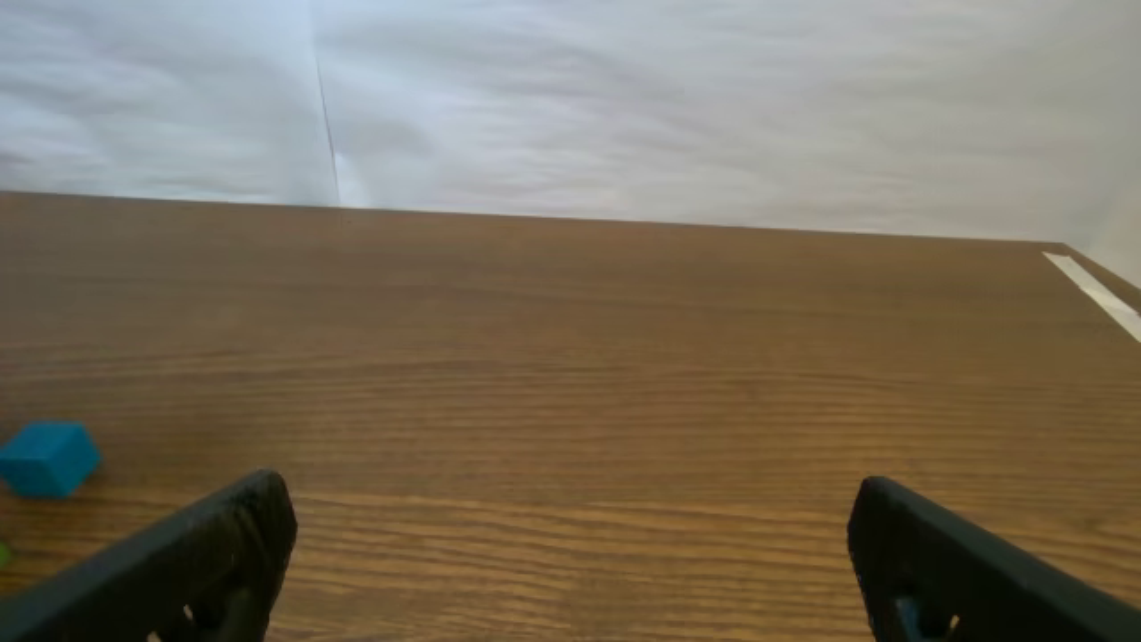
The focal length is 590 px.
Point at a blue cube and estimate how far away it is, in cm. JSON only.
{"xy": [47, 457], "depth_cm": 28.9}
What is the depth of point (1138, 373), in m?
0.450
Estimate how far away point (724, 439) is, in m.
0.363
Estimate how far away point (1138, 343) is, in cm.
49.0
